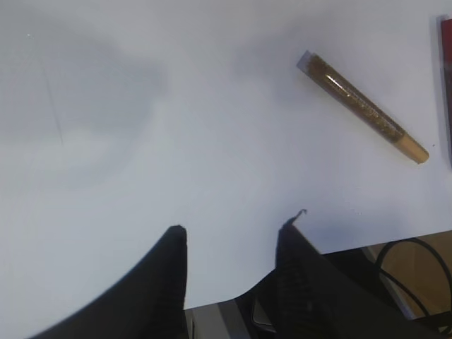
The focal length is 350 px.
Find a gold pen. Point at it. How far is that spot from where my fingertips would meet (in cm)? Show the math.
Where the fingertips would meet: at (232, 249), depth ≈ 12.0 cm
Gold pen: at (361, 106), depth ≈ 26.6 cm
Forward = object depth - fingertip depth = 26.6 - 12.0 = 14.6 cm
Right of the fingertips ≈ 10.1 cm
Down from the fingertips ≈ -7.0 cm
Distance = √(forward² + right² + down²) = √(14.6² + 10.1² + (-7.0)²) = 19.1 cm
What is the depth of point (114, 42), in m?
0.233
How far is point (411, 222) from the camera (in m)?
0.310
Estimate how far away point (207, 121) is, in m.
0.256
